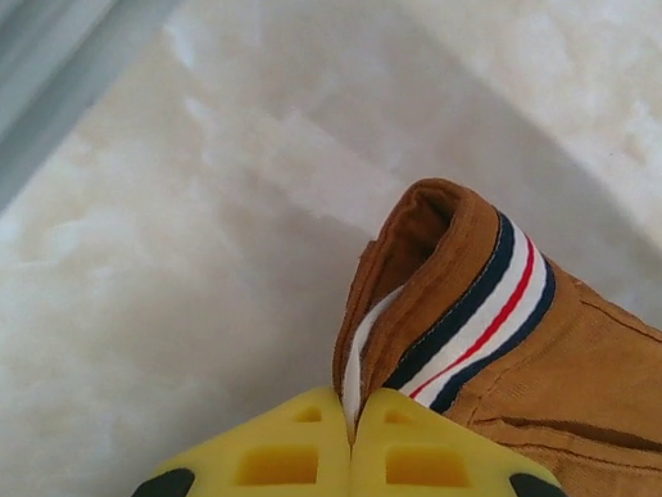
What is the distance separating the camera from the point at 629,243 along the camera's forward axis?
168 millimetres

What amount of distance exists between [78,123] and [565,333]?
156mm

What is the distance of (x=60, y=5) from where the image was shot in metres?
0.150

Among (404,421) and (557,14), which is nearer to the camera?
(404,421)

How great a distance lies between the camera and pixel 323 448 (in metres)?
0.071

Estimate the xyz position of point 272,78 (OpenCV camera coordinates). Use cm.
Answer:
(-1.7, -5.0, 15.0)

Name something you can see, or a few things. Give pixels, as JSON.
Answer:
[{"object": "striped label", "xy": [472, 319]}]

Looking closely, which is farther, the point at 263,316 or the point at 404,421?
the point at 263,316

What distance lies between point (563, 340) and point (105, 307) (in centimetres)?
13.7

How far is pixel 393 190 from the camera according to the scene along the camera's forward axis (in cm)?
15.5

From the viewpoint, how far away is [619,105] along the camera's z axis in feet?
0.547

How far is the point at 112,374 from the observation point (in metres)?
0.145

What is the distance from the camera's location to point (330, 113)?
15.2 cm

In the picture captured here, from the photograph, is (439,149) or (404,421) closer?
(404,421)

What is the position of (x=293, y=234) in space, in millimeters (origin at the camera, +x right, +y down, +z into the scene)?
(-11, -4, 151)

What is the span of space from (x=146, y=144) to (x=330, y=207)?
0.056 metres

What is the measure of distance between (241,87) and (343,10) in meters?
0.040

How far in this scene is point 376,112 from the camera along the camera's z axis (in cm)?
15.4
